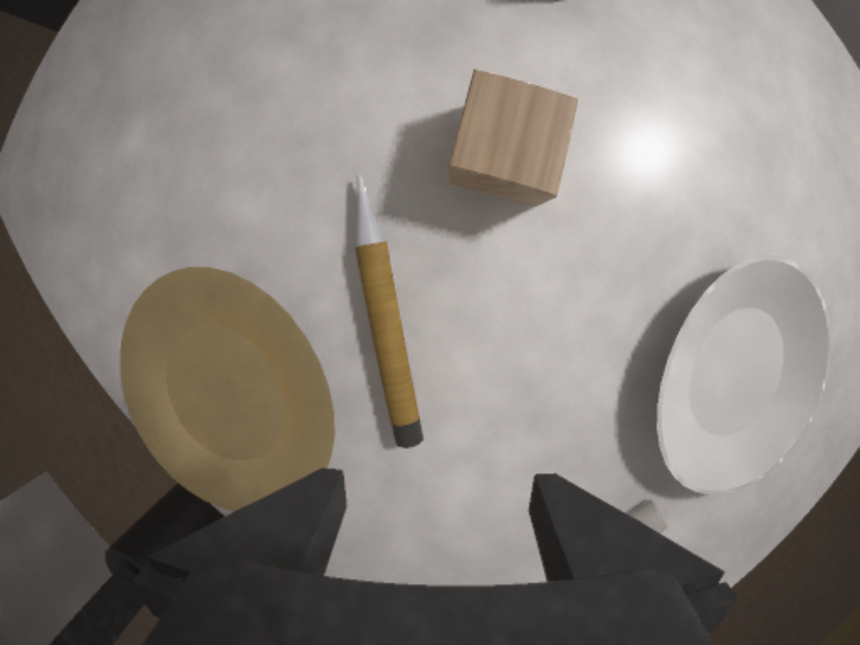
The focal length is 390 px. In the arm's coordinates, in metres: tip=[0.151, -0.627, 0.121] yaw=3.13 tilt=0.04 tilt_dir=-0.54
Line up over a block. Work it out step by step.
Block: at (513, 140)
Going straight down, the gripper lands at: (448, 367)
Error right in the image ~ 0.026 m
Error up in the image ~ 0.109 m
Image right, in the arm's axes = (cos(yaw), sin(yaw)) = (cos(3.13), sin(3.13)) = (-1.000, 0.012)
Image up, in the arm's axes = (-sin(yaw), cos(yaw)) = (-0.012, -1.000)
Move = error right * image right + error up * image up = 0.026 * (-1.000, 0.012) + 0.109 * (-0.012, -1.000) = (-0.027, -0.109) m
Target = tip + move = (0.151, -0.627) + (-0.027, -0.109) = (0.124, -0.736) m
Distance to move = sqrt((-0.027)**2 + (-0.109)**2) = 0.112 m
Already lined up (within 0.02 m)? 0.112 >= 0.02, so no
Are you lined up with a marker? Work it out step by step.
Marker: at (387, 325)
Going straight down, the gripper lands at: (448, 367)
Error right in the image ~ -0.030 m
Error up in the image ~ 0.026 m
Image right, in the arm's axes = (cos(yaw), sin(yaw)) = (cos(3.13), sin(3.13)) = (-1.000, 0.012)
Image up, in the arm's axes = (-sin(yaw), cos(yaw)) = (-0.012, -1.000)
Move = error right * image right + error up * image up = -0.030 * (-1.000, 0.012) + 0.026 * (-0.012, -1.000) = (0.030, -0.026) m
Target = tip + move = (0.151, -0.627) + (0.030, -0.026) = (0.181, -0.653) m
Distance to move = sqrt(0.030**2 + (-0.026)**2) = 0.040 m
Lined up (within 0.02 m)? 0.040 >= 0.02, so no
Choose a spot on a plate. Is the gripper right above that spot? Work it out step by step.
Plate: at (224, 387)
Going straight down, the gripper lands at: (448, 367)
Error right in the image ~ -0.139 m
Error up in the image ~ -0.021 m
Image right, in the arm's axes = (cos(yaw), sin(yaw)) = (cos(3.13), sin(3.13)) = (-1.000, 0.012)
Image up, in the arm's axes = (-sin(yaw), cos(yaw)) = (-0.012, -1.000)
Move = error right * image right + error up * image up = -0.139 * (-1.000, 0.012) + (-0.021) * (-0.012, -1.000) = (0.139, 0.019) m
Target = tip + move = (0.151, -0.627) + (0.139, 0.019) = (0.290, -0.608) m
Distance to move = sqrt(0.139**2 + 0.019**2) = 0.140 m
Lined up (within 0.02 m)? 0.140 >= 0.02, so no
